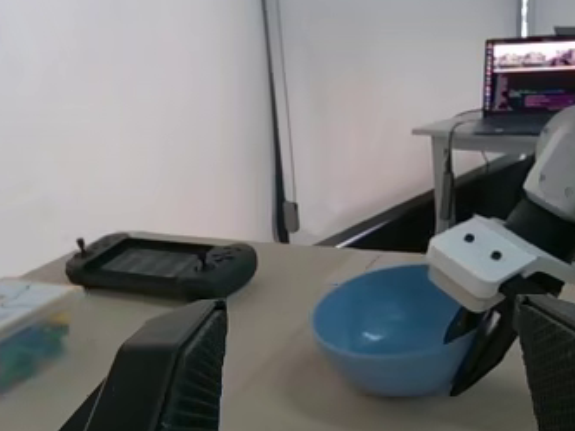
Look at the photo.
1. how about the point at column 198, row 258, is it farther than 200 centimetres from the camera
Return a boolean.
False
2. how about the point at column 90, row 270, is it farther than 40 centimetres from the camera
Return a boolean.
True
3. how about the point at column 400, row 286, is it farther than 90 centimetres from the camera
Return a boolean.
False
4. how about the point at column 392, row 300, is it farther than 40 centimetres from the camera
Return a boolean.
True
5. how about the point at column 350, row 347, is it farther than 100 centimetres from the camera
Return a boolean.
False
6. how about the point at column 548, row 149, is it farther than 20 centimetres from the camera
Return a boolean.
True
